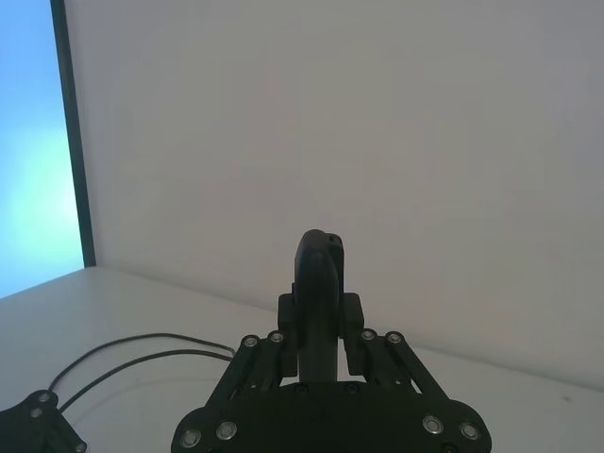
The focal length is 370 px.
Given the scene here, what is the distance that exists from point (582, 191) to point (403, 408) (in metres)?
0.461

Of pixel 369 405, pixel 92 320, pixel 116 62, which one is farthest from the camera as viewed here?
pixel 116 62

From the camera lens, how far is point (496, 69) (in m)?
0.437

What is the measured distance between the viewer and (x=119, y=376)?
1.531 ft

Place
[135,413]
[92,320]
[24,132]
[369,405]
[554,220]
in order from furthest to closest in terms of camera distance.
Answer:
[24,132] → [92,320] → [554,220] → [135,413] → [369,405]

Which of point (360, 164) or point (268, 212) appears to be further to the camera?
point (268, 212)

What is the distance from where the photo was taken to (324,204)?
566 millimetres

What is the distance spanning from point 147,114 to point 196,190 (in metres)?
0.158

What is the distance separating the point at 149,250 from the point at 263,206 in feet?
0.920

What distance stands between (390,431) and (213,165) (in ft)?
1.885

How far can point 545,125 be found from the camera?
434 millimetres

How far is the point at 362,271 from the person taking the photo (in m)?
0.571

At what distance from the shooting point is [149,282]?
727 mm

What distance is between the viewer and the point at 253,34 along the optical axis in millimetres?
539

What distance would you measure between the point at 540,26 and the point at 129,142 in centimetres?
64.4

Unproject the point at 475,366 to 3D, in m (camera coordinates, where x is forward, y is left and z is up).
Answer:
(0.514, -0.240, -0.196)

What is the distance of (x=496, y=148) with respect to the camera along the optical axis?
0.459 m

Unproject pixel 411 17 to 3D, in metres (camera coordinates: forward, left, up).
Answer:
(0.457, -0.136, 0.258)

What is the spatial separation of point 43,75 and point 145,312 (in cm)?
51.2

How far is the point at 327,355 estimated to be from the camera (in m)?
0.159

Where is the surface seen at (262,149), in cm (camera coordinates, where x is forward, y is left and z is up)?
(58.1, 6.1, 11.9)

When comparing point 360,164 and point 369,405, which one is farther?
point 360,164

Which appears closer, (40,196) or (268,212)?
(268,212)
